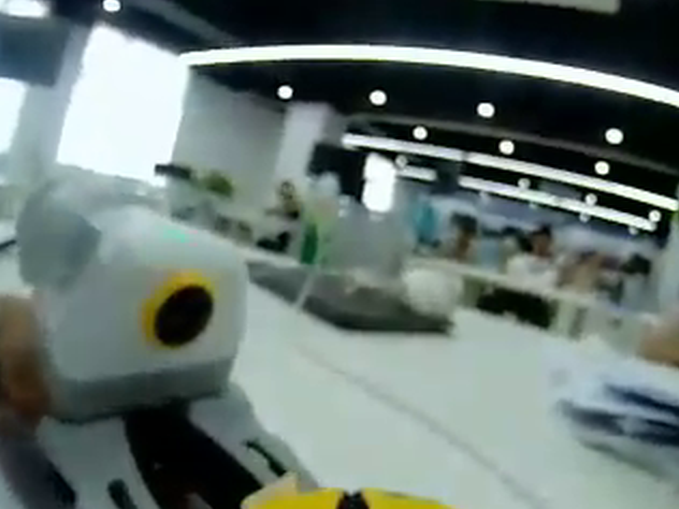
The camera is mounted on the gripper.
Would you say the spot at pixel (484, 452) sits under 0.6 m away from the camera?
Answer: yes
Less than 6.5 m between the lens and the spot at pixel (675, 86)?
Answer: yes
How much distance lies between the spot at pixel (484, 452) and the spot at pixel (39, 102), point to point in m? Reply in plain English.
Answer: Straight-line distance, the spot at pixel (484, 452) to the spot at pixel (39, 102): 4.74 m.
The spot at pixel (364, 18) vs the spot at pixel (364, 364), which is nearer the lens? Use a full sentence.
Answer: Comparing the spot at pixel (364, 18) with the spot at pixel (364, 364), the nearer to the camera is the spot at pixel (364, 364).
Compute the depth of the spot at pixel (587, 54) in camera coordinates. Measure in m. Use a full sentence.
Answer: The spot at pixel (587, 54) has a depth from the camera of 3.22 m.
